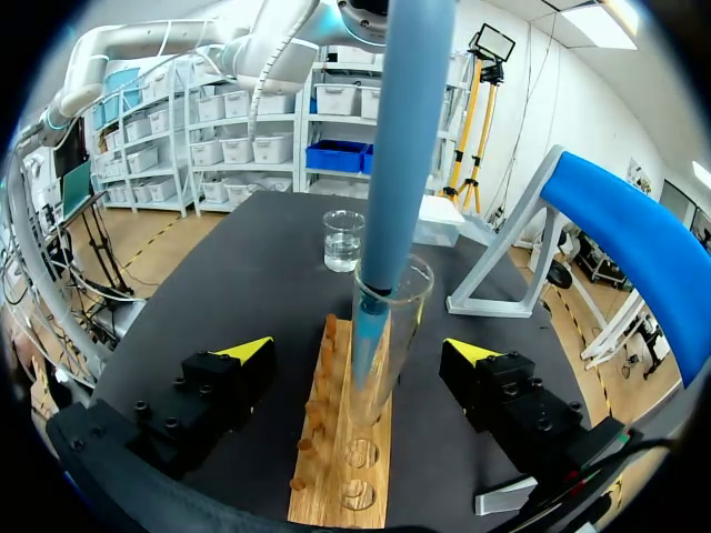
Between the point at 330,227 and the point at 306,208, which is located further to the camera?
the point at 306,208

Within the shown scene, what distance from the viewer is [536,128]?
165.8cm

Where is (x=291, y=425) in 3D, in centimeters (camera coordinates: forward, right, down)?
(17.9, -6.7, 16.3)

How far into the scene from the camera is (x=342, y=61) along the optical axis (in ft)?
3.93

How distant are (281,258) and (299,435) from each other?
293mm

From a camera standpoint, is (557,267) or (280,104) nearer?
(557,267)

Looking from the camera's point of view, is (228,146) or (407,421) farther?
(228,146)

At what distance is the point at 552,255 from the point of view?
25.5cm

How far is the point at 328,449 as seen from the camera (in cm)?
15.7

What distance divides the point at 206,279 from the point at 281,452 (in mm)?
291

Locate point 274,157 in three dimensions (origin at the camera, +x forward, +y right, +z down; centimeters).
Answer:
(166.2, -68.1, -81.5)

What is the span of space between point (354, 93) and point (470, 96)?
79.8 cm

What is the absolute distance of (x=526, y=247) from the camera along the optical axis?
2.23m

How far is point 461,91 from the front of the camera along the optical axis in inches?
53.84

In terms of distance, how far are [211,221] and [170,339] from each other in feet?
7.02

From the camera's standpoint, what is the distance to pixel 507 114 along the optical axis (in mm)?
1656

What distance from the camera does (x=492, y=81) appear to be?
3.937ft
